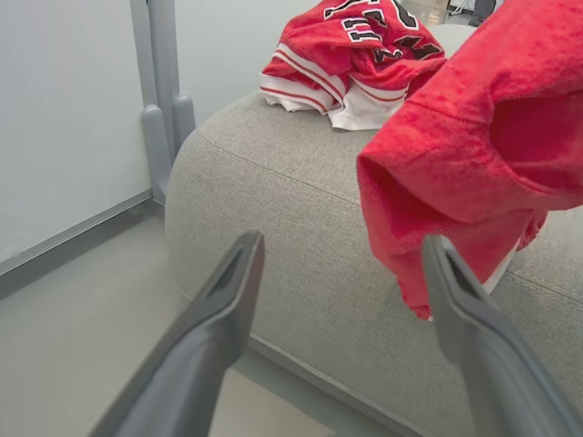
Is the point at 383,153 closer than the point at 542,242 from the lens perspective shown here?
Yes

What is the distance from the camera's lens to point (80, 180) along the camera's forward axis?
64.7 centimetres

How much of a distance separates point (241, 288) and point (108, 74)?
2.074ft

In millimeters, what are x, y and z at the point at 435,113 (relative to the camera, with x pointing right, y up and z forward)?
(62, 45, 163)

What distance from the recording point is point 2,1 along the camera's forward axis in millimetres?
466

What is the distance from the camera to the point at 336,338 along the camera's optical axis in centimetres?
40.0

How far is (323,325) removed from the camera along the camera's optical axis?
40.1 centimetres

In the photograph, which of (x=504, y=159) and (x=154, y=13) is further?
(x=154, y=13)

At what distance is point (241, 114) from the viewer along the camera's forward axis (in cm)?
45.6

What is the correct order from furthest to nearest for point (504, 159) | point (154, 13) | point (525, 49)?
point (154, 13) → point (504, 159) → point (525, 49)

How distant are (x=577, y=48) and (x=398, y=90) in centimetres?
24.7

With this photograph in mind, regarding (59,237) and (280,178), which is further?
(59,237)

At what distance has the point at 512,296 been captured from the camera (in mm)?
306

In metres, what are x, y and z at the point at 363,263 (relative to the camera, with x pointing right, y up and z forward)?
(0.067, -0.040, 0.351)

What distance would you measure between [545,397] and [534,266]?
29.6cm

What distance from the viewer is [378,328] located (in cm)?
36.3

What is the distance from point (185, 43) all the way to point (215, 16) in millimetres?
83

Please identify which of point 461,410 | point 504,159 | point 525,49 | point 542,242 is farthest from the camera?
point 461,410

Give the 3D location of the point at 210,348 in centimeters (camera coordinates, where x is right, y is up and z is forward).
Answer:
(-1.5, -2.4, 7.5)

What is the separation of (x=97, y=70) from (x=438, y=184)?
58.2 cm

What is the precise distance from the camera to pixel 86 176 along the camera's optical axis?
2.141 feet

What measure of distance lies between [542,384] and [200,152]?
1.354 ft

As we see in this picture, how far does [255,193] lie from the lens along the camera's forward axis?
1.302 ft
